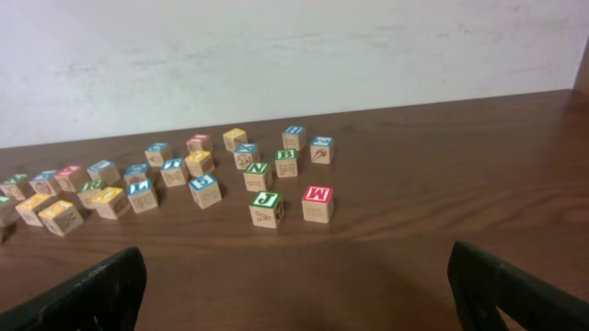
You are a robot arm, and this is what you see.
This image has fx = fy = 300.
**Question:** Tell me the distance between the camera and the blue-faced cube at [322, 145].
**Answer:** 43.8 cm

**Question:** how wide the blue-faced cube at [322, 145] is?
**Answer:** 3.4 cm

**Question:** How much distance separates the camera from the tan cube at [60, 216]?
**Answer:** 36.7 cm

